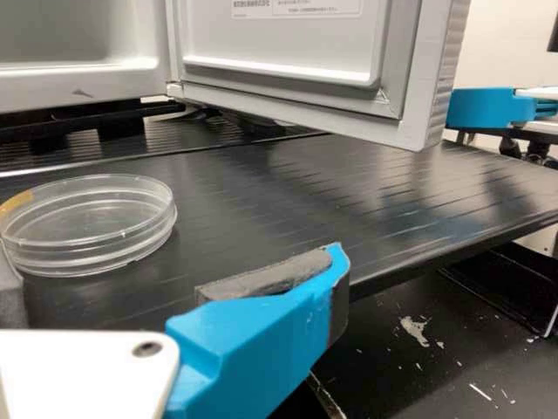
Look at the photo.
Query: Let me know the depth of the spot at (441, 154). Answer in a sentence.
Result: It's about 41 cm away.
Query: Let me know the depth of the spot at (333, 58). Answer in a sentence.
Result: It's about 30 cm away.
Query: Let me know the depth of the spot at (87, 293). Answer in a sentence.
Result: It's about 19 cm away.
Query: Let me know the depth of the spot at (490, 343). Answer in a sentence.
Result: It's about 39 cm away.
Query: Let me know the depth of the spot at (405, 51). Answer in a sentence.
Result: It's about 25 cm away.
